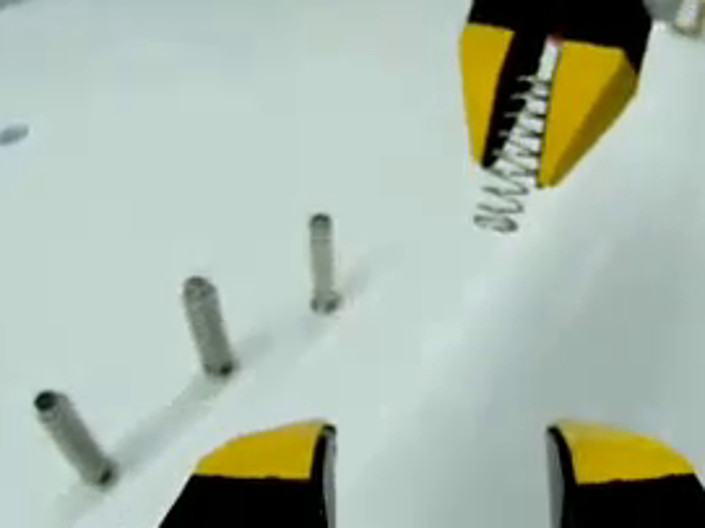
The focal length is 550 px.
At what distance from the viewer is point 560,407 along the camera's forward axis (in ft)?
0.812

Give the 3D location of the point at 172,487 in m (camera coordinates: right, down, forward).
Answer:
(-0.079, 0.099, 0.218)

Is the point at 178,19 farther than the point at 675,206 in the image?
Yes

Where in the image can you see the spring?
(500, 185)

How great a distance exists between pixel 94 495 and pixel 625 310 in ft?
0.958

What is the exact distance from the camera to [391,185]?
0.390 m

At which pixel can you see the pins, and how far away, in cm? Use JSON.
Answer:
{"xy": [206, 326], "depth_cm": 24.0}

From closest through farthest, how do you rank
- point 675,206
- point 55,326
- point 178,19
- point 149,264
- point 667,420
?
point 667,420 → point 55,326 → point 149,264 → point 675,206 → point 178,19

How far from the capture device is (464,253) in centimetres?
33.5

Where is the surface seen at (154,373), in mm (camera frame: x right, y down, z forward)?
(-100, 57, 264)

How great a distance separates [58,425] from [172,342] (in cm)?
10.2

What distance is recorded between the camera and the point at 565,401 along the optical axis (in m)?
0.250

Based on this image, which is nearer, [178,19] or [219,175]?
[219,175]

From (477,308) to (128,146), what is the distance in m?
0.309

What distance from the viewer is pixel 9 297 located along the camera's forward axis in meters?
0.295

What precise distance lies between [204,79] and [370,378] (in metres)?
0.394

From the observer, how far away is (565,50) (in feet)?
0.488

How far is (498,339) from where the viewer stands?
0.283m

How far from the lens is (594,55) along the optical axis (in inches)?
5.59
